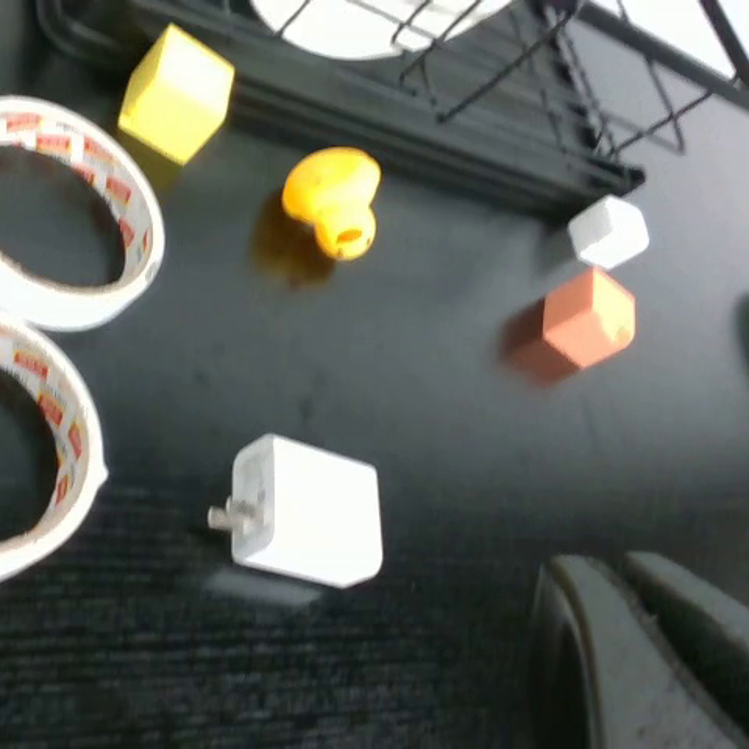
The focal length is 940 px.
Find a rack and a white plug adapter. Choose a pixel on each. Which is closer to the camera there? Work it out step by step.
Rack: pixel (453, 110), depth: about 56.0 cm
White plug adapter: pixel (306, 512), depth: about 35.7 cm
Depths: 35.7 < 56.0
Closer to the camera: white plug adapter
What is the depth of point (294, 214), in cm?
47.5
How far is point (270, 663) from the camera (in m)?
0.357
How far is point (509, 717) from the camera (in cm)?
41.9
